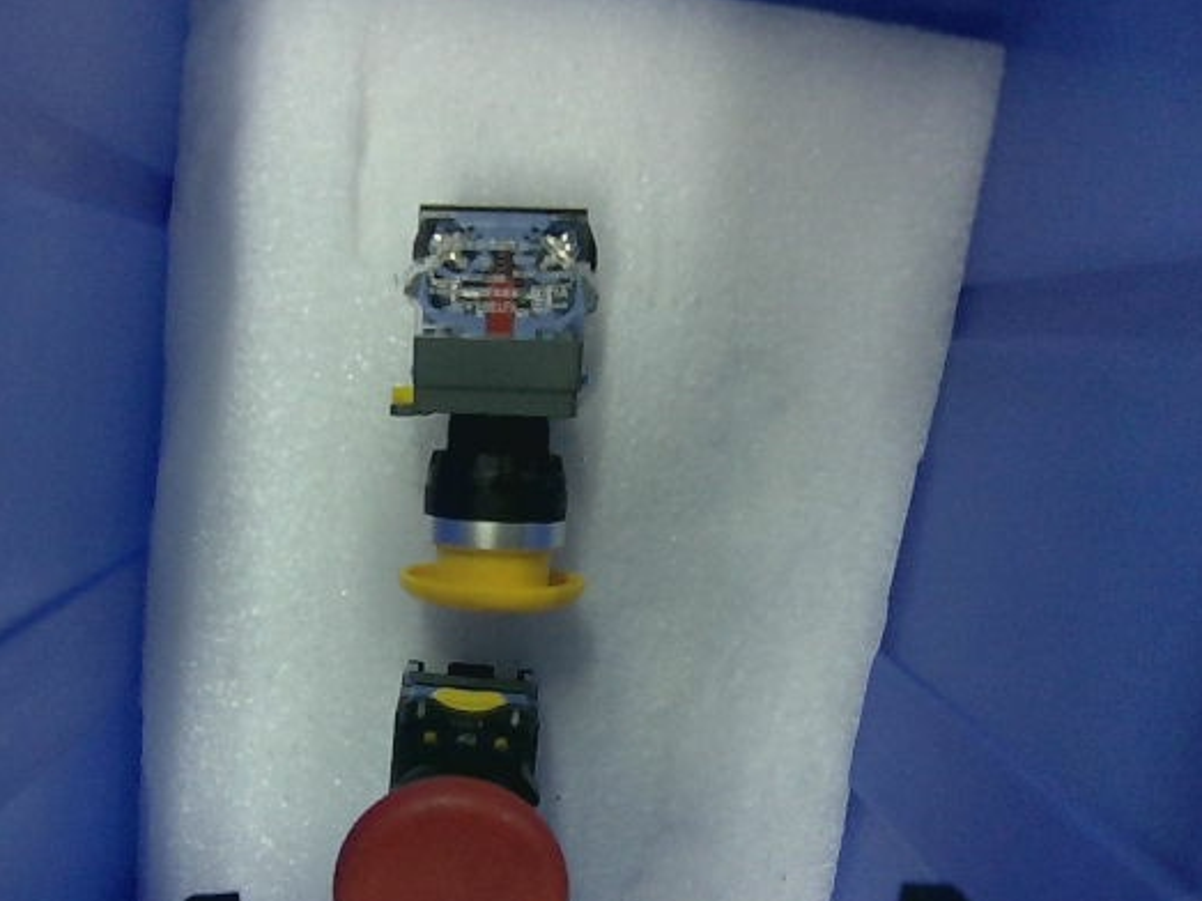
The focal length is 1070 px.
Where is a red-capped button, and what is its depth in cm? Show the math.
Pixel: (451, 874)
Edges: (334, 890), (566, 890)
Apparent span = 566 - 334 = 232 px
True span ≈ 3.7 cm
Distance from the camera = focal length × true span / apparent span = 1070 × 3.7 / 232 = 17.1 cm
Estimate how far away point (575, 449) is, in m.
0.236
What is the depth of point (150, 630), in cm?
24.3
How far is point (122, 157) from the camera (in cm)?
20.2
